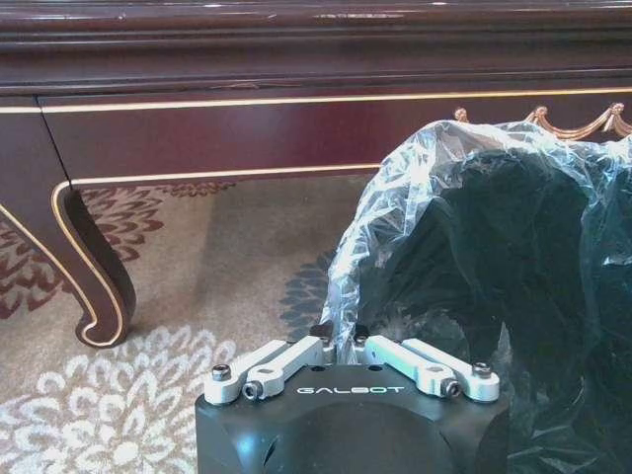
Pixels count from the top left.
What distance is pixel column 292, row 28 from the camera at (cm)? Number only.
38.7
How far into the scene is pixel column 267, row 118, counting from the camera (cm)? Number only.
46.3
is the camera less than 24 cm away from pixel column 165, row 73
no
Okay, pixel column 594, row 26 versus pixel column 129, row 196: which one's closer to the camera?
pixel column 594, row 26
Please compare pixel column 379, row 136 and pixel column 349, row 189 and say which is nearer to the camera.
pixel column 379, row 136
